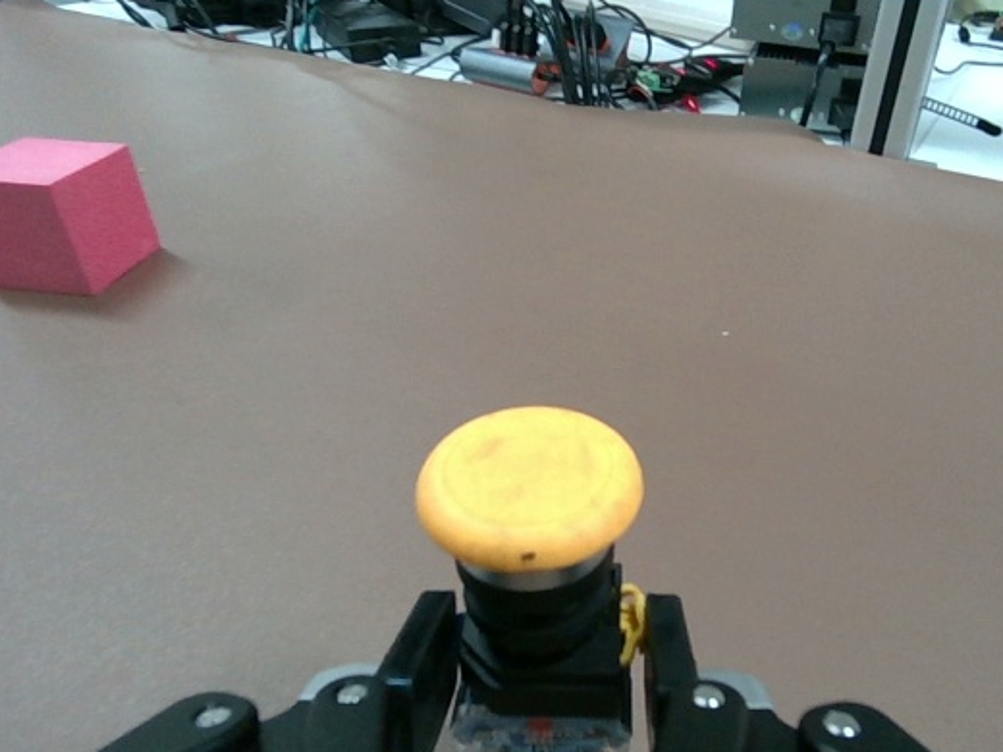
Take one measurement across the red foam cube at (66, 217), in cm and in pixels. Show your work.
Physical span ~ 7.8 cm
Opposite edges: (66, 141), (66, 292)
Span in pixels = 292 - 141 = 151 px
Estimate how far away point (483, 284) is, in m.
0.397
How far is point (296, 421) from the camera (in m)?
0.301
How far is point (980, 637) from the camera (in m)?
0.226
